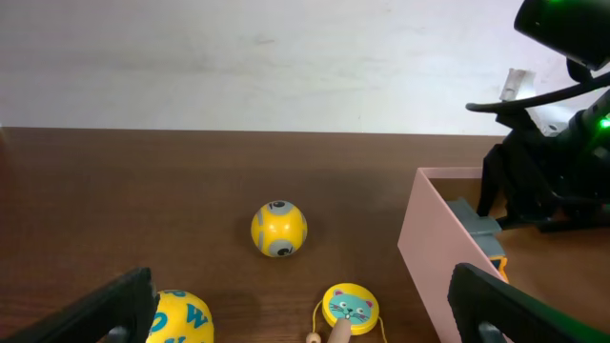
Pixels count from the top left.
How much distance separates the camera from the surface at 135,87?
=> 56.5 cm
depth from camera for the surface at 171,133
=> 59.4 cm
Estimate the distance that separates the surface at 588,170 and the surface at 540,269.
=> 17.5 cm
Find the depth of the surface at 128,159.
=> 49.8 cm
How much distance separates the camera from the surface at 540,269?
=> 33.2 cm
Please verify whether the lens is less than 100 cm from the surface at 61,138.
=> yes
